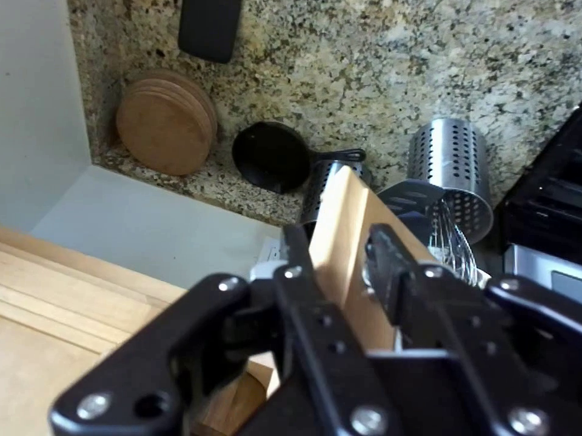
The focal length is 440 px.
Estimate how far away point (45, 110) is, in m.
0.681
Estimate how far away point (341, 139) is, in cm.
80.2
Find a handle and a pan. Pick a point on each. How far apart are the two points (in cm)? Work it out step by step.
Handle: at (353, 155), depth ≈ 79.8 cm
Pan: at (274, 159), depth ≈ 84.5 cm
Difference across the image ≈ 13.9 cm
Depth difference = 84.5 - 79.8 = 4.7 cm
Total distance = √(difference across the image² + depth difference²) = √(13.9² + 4.7²) = 14.7 cm
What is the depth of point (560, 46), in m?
0.605
